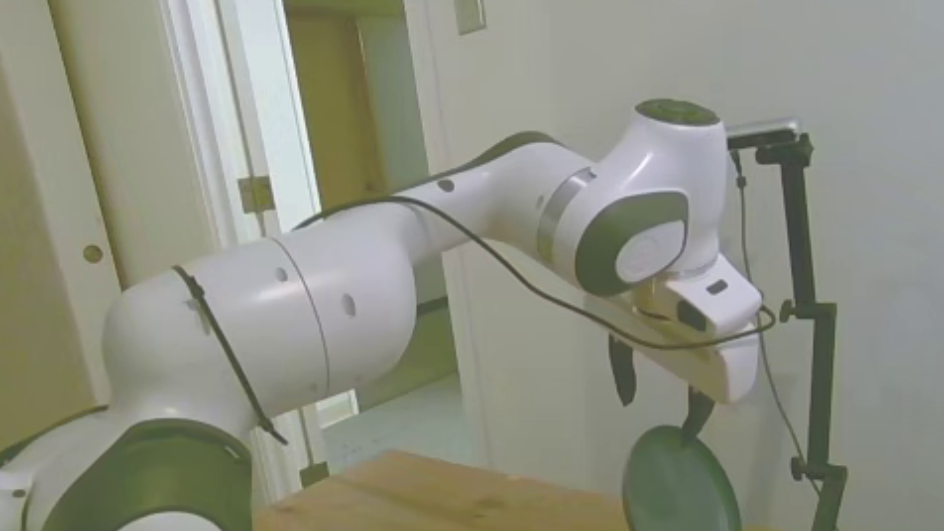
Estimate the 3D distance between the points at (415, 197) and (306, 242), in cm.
15.1
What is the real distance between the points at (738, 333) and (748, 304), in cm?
2.7
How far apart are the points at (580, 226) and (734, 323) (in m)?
0.174
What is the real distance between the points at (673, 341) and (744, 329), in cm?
7.2
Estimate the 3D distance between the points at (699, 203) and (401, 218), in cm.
24.0
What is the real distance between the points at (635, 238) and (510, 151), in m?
0.143
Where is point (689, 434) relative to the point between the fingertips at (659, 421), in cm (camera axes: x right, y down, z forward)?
2.0, 1.0, -5.2
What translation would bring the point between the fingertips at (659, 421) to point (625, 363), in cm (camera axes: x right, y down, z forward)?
-3.9, -6.2, -1.7
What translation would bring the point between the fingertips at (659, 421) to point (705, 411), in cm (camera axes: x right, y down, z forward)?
3.2, -1.5, -6.7
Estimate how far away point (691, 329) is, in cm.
68.4
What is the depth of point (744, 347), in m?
0.676
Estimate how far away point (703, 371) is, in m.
0.711
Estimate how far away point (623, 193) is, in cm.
57.9
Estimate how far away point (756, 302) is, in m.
0.670
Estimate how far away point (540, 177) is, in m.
0.618
